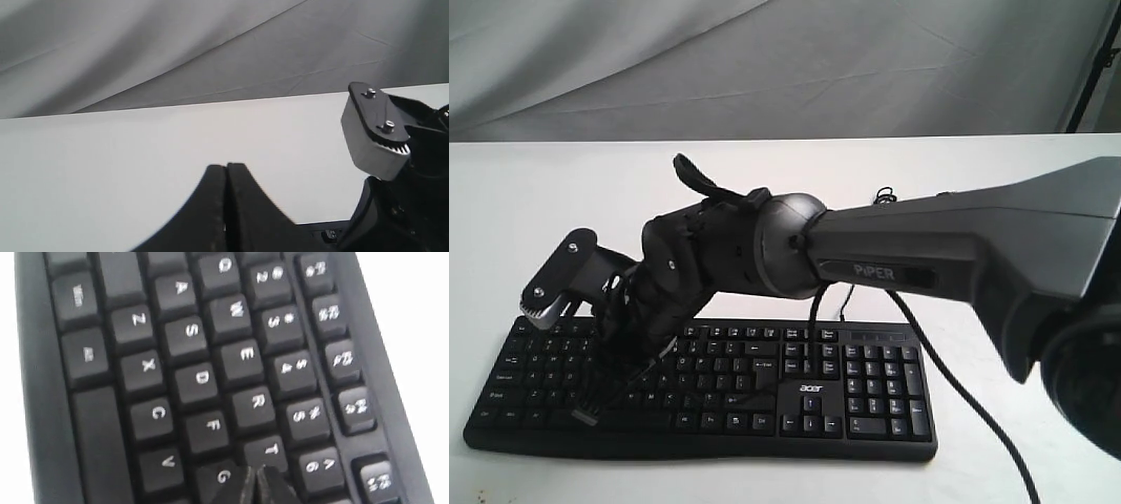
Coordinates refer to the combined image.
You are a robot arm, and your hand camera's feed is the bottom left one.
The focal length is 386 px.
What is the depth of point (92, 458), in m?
0.142
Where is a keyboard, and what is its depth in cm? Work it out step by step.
Location: (197, 383)
Endpoints: (26, 422), (407, 422)
Size in the image = 407 - 26 = 381 px
Actual size ≈ 14.4 cm
Depth = focal length * actual size / size in the image = 386 * 14.4 / 381 = 14.6 cm
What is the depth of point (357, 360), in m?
0.148
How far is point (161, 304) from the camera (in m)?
0.151
